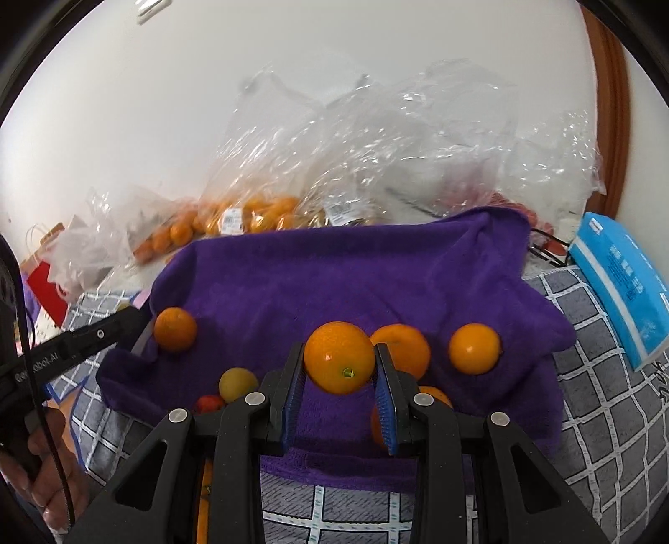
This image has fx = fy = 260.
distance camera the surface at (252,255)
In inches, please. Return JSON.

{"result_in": 10.4}

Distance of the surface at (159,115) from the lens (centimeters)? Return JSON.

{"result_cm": 29.9}

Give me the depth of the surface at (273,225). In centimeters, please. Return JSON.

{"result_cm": 30.6}

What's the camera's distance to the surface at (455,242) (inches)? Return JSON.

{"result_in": 8.5}

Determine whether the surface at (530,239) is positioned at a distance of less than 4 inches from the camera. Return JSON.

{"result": false}

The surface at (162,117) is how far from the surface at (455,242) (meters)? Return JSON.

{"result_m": 0.500}

